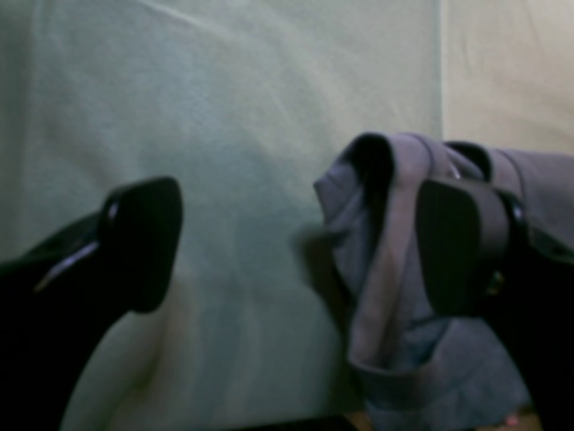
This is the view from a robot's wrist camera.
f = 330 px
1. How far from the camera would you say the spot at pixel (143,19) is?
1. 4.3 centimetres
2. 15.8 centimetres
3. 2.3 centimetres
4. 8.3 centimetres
2.
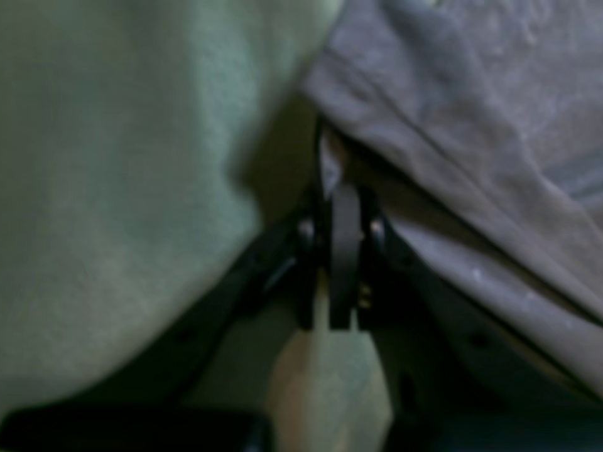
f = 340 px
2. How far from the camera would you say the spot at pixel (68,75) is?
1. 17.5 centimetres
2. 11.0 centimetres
2.
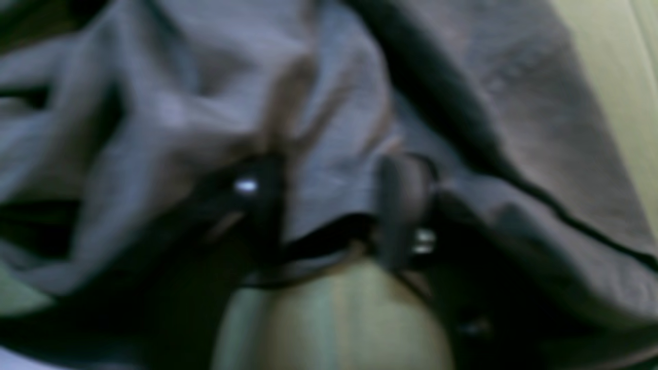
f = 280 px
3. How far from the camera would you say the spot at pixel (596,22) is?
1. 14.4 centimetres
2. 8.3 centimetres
1.
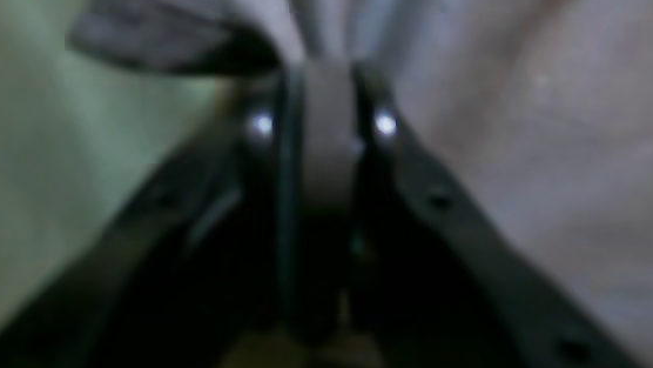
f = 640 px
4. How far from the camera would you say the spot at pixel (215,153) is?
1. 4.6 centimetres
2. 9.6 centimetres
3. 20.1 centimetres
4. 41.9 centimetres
2.
